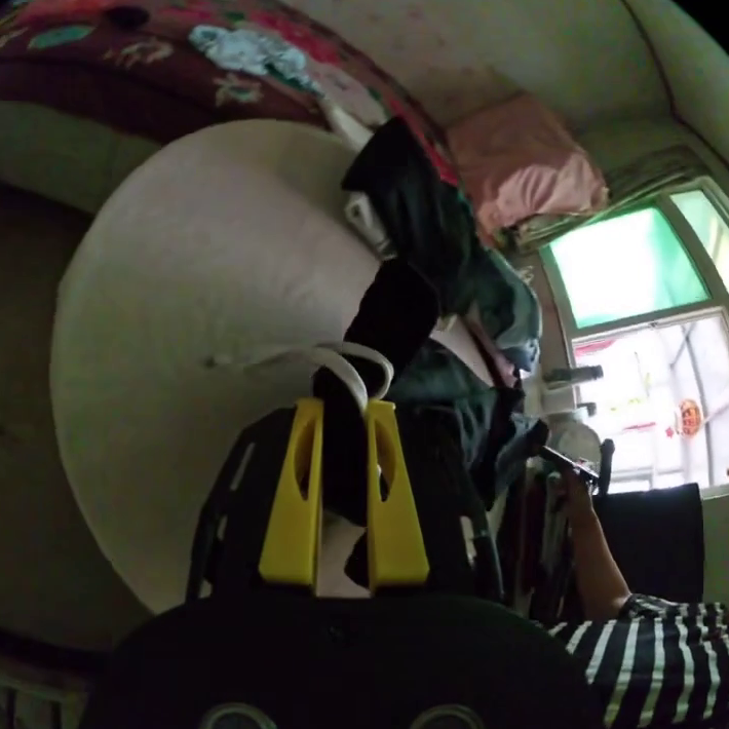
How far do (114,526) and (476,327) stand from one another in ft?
2.96

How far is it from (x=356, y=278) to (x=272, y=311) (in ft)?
0.65

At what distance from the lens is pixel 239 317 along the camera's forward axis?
31.8cm

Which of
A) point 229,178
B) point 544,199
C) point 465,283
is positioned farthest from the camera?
point 544,199

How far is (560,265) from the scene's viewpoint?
1.99 m

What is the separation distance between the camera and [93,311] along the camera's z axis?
19.8 cm

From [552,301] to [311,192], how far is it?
6.572ft

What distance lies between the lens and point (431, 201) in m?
0.57

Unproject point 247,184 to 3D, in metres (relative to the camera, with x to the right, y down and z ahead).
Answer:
(-0.169, -0.279, 0.374)

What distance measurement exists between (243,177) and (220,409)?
0.35 metres

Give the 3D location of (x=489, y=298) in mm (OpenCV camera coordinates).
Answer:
(362, -199, 796)

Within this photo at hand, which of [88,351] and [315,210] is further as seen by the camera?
[315,210]

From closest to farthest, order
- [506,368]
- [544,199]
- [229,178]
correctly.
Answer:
[229,178] < [506,368] < [544,199]

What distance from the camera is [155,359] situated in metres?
0.24

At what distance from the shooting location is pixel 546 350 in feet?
5.74

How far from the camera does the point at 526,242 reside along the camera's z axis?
201.1 cm

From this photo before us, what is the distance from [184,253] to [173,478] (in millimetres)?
248

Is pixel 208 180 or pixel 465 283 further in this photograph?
pixel 465 283

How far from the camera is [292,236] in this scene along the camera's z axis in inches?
16.31

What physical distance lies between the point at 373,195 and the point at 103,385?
477mm

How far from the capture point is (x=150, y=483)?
201 millimetres

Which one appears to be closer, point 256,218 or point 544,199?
point 256,218

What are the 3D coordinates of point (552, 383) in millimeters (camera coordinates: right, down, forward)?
(1099, 78, 1484)
